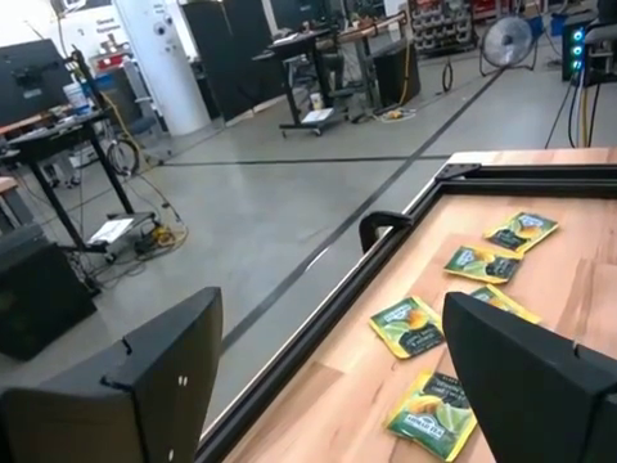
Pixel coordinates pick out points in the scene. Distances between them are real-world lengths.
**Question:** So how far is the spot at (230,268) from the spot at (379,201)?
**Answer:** 41.3 in

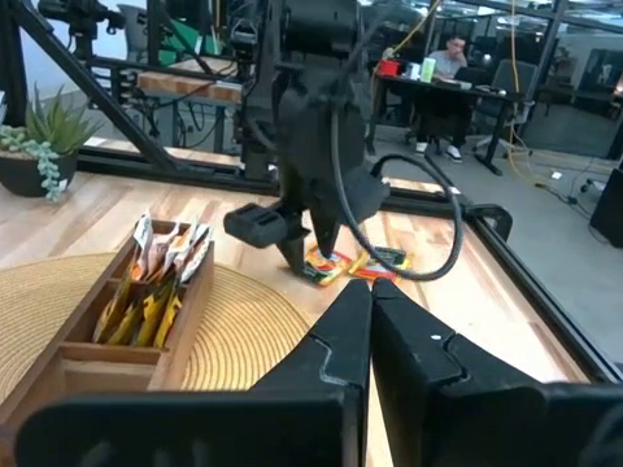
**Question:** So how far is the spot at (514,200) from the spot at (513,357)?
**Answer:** 145.8 in

